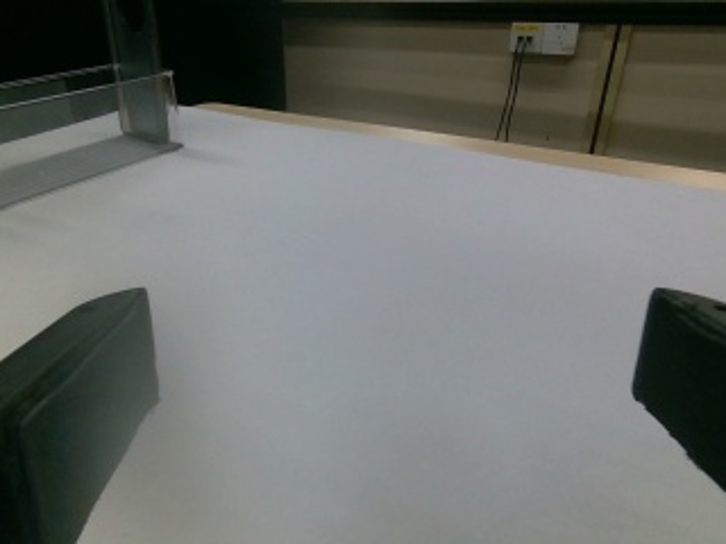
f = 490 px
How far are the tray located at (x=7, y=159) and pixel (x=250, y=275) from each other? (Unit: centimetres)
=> Roughly 23.6cm.
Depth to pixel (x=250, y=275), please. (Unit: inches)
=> About 11.3in from the camera.
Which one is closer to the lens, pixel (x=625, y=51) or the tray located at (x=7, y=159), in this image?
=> Closer: the tray located at (x=7, y=159)
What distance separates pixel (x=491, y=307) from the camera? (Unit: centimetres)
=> It's about 25.5cm away.
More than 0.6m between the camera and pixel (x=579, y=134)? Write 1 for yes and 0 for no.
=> 1
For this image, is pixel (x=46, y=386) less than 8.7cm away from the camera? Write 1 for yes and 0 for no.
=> 1
